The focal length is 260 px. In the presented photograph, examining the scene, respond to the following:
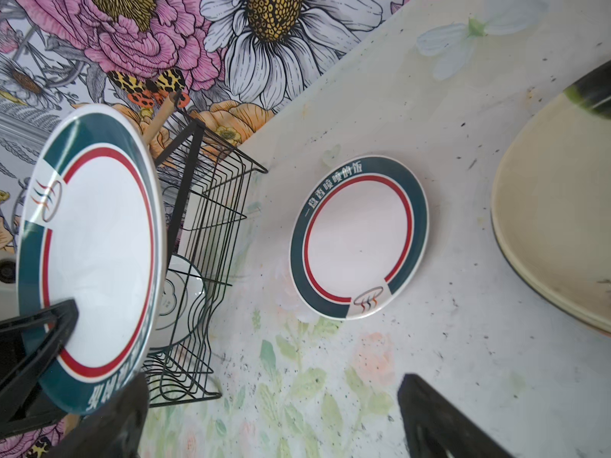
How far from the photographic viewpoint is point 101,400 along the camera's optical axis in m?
0.127

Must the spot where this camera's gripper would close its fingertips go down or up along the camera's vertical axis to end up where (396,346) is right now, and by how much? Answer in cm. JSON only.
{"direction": "down", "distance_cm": 4.7}

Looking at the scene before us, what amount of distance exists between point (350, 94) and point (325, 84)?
0.077 m

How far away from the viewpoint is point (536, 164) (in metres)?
0.195

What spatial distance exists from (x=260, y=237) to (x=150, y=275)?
322 millimetres

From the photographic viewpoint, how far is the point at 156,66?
0.462 m

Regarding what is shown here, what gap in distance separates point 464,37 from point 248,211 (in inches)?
15.07

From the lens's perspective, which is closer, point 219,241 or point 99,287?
point 99,287

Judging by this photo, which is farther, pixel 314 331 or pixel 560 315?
pixel 314 331

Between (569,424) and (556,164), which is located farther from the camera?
(556,164)

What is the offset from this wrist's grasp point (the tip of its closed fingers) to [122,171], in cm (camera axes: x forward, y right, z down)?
(5.5, -10.0, -8.8)

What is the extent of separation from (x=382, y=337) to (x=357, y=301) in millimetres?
38

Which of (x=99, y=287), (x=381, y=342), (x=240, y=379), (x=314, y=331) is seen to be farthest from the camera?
(x=240, y=379)

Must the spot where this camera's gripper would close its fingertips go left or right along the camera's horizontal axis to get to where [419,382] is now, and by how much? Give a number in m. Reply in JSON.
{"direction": "right", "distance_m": 0.049}

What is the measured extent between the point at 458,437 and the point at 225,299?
0.455 m

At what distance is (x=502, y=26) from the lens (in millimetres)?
278

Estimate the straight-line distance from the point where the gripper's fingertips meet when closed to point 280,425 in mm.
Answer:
273

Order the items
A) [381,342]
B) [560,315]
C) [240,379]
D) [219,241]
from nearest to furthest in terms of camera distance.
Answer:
[560,315]
[381,342]
[240,379]
[219,241]

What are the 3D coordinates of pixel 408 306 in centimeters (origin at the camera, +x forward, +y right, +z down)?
(25.0, 9.3, 6.9)

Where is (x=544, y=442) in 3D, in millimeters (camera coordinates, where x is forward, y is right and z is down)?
(171, 146, 123)

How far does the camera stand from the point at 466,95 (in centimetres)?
27.9

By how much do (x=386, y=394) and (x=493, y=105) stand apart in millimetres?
262

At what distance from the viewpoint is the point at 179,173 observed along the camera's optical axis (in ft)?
2.519

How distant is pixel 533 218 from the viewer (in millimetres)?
187

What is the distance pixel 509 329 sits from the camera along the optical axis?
7.86 inches

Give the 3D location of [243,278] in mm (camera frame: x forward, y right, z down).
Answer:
(452, -114, 86)

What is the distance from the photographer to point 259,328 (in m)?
0.380
